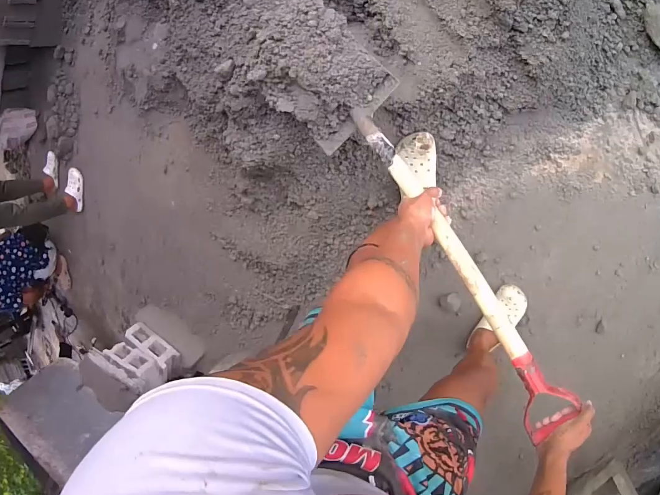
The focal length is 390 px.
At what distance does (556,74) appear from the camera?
2.548ft

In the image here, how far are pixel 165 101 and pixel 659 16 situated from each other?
5.673 ft

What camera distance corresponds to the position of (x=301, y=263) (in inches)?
52.71

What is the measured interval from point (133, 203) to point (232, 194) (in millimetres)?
689

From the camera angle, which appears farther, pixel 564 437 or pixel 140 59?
pixel 140 59

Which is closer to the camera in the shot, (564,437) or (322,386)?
(322,386)

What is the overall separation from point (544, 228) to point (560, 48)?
56.1 cm

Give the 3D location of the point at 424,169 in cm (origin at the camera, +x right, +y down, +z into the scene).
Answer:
(26.6, -21.8, 104.8)

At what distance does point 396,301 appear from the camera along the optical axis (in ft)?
1.327

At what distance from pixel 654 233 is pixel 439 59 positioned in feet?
2.925

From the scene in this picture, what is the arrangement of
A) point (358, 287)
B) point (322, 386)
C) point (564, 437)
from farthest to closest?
1. point (564, 437)
2. point (358, 287)
3. point (322, 386)

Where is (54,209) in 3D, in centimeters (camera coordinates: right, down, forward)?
(-146.8, -17.8, 166.2)

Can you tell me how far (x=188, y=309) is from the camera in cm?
180.9

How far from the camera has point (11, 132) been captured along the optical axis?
69.14 inches

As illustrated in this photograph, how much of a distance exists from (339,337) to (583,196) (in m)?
1.057

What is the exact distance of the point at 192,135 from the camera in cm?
141.6

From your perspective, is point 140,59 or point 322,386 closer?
point 322,386

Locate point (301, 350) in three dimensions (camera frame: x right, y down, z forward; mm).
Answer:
(-21, 77, 279)

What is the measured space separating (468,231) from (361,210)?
13.68 inches

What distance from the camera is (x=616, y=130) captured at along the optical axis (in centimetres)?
88.4

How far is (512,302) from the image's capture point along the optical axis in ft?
3.702

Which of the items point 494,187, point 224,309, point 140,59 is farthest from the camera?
point 224,309

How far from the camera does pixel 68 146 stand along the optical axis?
72.20 inches
